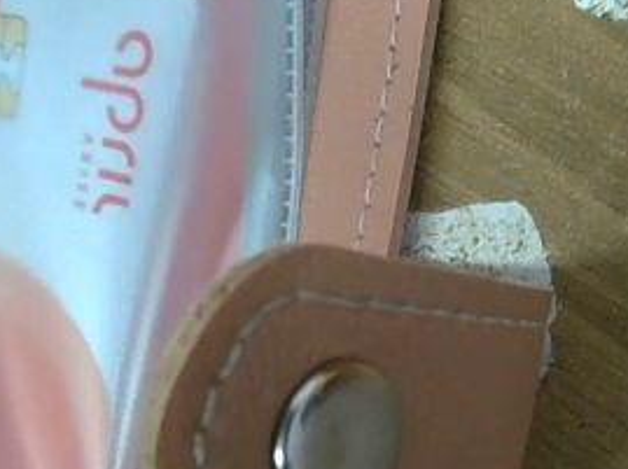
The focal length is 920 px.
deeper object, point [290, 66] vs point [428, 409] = point [290, 66]
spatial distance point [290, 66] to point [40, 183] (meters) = 0.032
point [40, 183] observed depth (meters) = 0.102
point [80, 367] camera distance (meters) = 0.100
